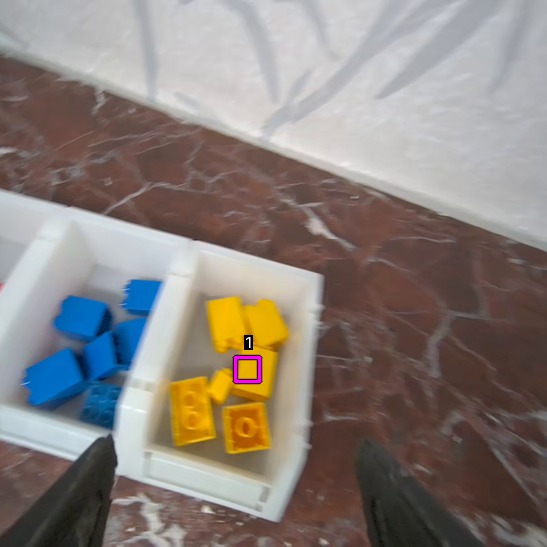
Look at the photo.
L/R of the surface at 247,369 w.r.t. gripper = Right
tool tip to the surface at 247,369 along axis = 148 millimeters
